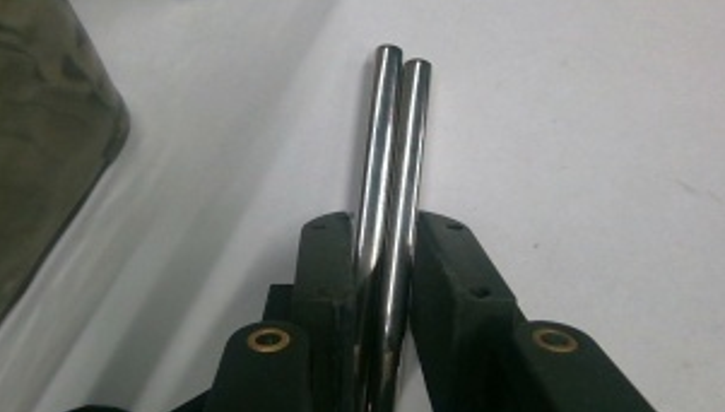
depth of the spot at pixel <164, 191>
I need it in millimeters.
Around 117 millimeters.
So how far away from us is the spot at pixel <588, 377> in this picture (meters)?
Around 0.063 meters.
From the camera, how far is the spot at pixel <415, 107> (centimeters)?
Around 11.2 centimeters.
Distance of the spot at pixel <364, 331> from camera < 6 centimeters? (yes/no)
No.
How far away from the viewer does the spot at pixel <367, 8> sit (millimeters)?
Around 141 millimeters.
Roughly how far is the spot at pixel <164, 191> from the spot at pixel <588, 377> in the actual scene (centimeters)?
Around 9.3 centimeters.
